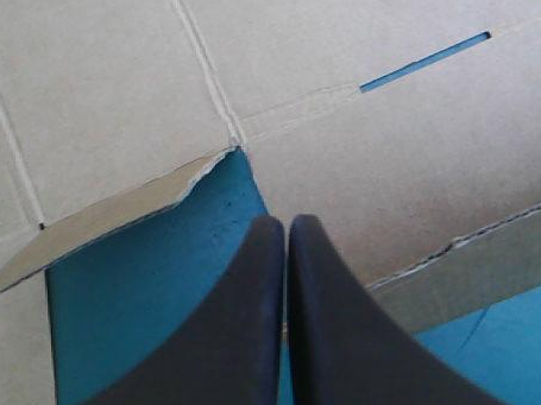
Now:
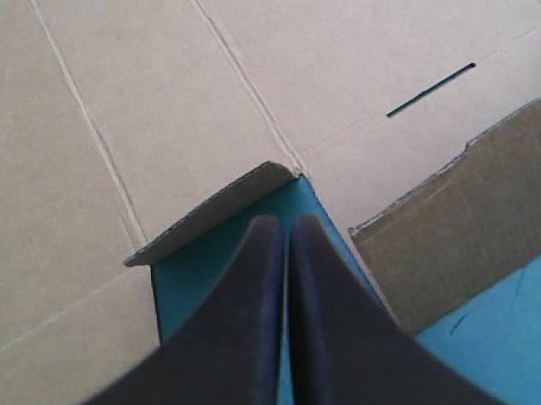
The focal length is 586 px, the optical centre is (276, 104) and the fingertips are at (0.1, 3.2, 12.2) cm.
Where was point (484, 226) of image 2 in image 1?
[451, 296]
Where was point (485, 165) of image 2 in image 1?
[471, 259]
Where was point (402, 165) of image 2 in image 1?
[368, 158]
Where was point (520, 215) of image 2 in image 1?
[499, 282]
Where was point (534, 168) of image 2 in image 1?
[536, 250]
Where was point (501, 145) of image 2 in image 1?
[499, 241]
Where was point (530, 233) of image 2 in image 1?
[507, 288]
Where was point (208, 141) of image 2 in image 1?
[123, 84]
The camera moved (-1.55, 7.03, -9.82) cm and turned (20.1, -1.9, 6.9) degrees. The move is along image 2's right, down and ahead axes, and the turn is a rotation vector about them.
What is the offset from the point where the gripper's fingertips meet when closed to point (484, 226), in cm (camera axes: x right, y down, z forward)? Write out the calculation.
Match in image 1: (451, 296)
Lens distortion: small
With the camera's turn undone = (451, 296) rotated by (-20.1, 1.9, -6.9) degrees = (551, 538)
Disparity in y = 538 - 226 = 312 px
Pixels from centre = 538 - 104 = 434 px
Depth = (focal length × move down - pixels from centre × move ahead) / disparity = (586 × 7.03 - 434 × (-9.82)) / 312 = (4119.58 - (-4261.88)) / 312 = 8381.46 / 312 = 26.9 cm
Right of the camera = (x - centre x) × depth / focal length = (484 - 276) × 26.9 / 586 = 9.5 cm
Down from the camera = (y - centre y) × depth / focal length = (226 - 104) × 26.9 / 586 = 5.6 cm
Offset = (right, down, depth) - fingertips = (9.5, 5.6, 26.9) - (0.1, 3.2, 12.2) = (9.4, 2.4, 14.7) cm
Between the fingers? no
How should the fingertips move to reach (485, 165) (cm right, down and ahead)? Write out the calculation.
Match in image 1: (471, 259)
Lens distortion: small
With the camera's turn undone = (471, 259) rotated by (-20.1, 1.9, -6.9) degrees = (563, 483)
Disparity in y = 483 - 165 = 318 px
Pixels from centre = 483 - 104 = 379 px
Depth = (focal length × move down - pixels from centre × move ahead) / disparity = (586 × 7.03 - 379 × (-9.82)) / 318 = (4119.58 - (-3721.78)) / 318 = 7841.36 / 318 = 24.7 cm
Right of the camera = (x - centre x) × depth / focal length = (485 - 276) × 24.7 / 586 = 8.8 cm
Down from the camera = (y - centre y) × depth / focal length = (165 - 104) × 24.7 / 586 = 2.6 cm
Offset = (right, down, depth) - fingertips = (8.8, 2.6, 24.7) - (0.1, 3.2, 12.2) = (8.7, -0.6, 12.5) cm
Between the fingers? no
